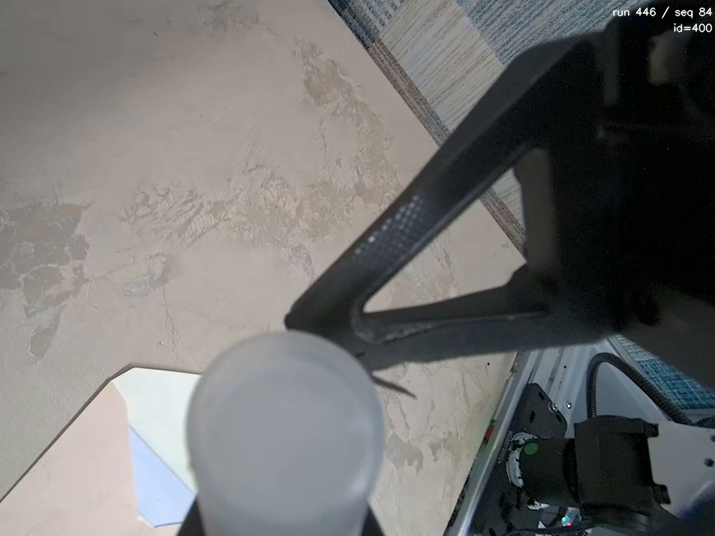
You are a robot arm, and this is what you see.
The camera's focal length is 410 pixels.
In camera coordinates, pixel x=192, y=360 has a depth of 32.5 cm.
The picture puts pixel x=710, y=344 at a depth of 9.6 cm.
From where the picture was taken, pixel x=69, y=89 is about 32.5 cm away.
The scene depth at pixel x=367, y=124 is 54.9 cm.
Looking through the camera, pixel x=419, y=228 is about 8.8 cm away.
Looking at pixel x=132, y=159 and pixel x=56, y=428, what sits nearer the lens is pixel x=56, y=428.
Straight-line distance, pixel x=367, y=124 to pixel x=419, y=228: 49.0 cm.
